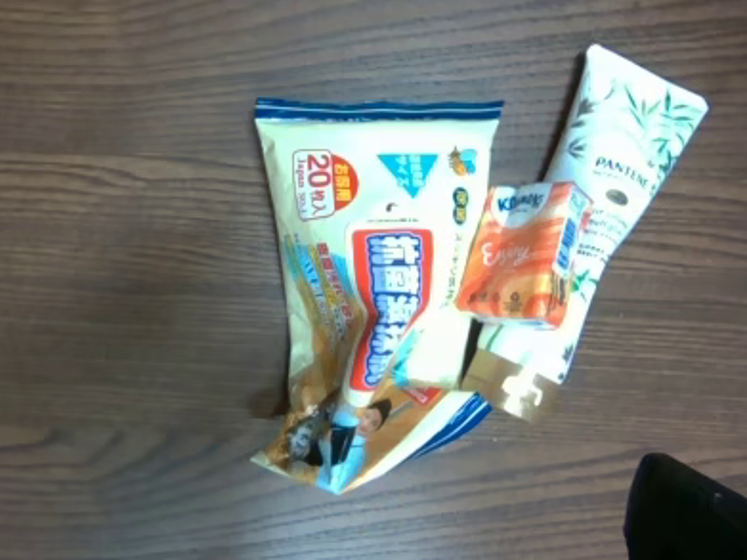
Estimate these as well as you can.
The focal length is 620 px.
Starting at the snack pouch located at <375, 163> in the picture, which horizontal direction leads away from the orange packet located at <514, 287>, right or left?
Left
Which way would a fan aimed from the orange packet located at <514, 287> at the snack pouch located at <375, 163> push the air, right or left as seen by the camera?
Left
